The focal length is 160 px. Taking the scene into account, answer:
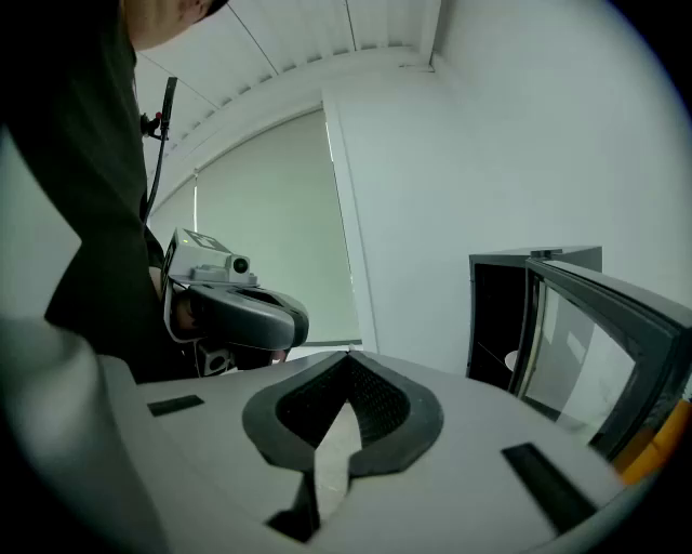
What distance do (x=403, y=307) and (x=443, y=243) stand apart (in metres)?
0.47

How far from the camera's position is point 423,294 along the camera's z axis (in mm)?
955

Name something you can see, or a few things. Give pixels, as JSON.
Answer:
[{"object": "plate", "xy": [510, 358]}]

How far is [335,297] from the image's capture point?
122.0cm

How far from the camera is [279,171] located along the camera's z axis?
1.21 meters

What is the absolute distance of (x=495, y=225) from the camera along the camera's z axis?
802mm

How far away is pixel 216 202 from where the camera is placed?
142.9cm

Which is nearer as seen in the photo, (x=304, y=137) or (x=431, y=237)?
(x=431, y=237)

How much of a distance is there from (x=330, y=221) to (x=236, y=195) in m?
1.08

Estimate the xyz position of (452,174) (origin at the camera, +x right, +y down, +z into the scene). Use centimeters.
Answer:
(65.7, -62.4, 83.4)

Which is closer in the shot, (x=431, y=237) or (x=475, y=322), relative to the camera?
(x=475, y=322)

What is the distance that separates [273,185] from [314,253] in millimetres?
723

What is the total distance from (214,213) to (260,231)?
2.534 ft

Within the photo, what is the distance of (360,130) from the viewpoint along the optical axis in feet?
3.05

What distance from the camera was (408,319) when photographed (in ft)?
3.26

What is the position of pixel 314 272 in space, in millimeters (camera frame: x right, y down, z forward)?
(-260, -12, 1226)

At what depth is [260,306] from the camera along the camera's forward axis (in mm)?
96

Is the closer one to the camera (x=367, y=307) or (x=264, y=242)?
(x=367, y=307)
